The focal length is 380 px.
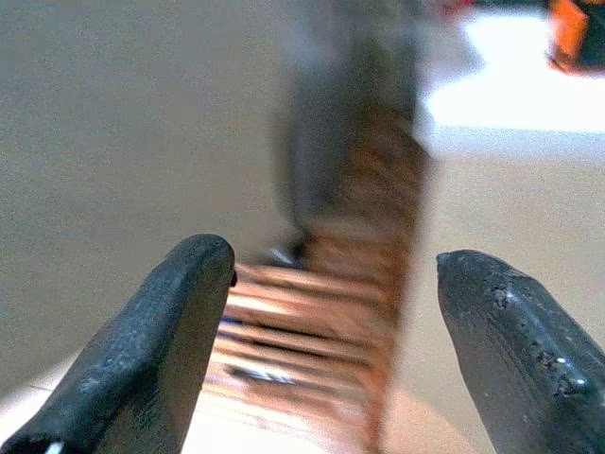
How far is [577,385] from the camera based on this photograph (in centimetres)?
5.4

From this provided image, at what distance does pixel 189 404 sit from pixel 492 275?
6.4 centimetres

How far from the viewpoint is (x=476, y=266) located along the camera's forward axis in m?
0.081

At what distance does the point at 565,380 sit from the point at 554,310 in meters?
0.013

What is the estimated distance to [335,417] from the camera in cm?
87.0

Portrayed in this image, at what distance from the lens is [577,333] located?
6.0 cm

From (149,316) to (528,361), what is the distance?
62 millimetres

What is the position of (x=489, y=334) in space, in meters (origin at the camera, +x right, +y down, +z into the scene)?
(0.036, 0.021, 0.072)

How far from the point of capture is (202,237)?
9.5 cm

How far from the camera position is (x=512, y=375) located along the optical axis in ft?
0.216

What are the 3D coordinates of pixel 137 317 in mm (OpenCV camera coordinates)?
(-27, 15, 62)

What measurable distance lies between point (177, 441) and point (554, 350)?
6.6 cm

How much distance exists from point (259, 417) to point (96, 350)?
0.930 metres

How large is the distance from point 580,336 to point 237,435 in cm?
94.4

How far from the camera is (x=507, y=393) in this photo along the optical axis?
2.67 inches

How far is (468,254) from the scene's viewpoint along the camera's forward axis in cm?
8.9

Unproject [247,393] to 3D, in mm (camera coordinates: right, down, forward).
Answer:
(-130, 410, 914)

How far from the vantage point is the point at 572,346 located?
2.28 inches
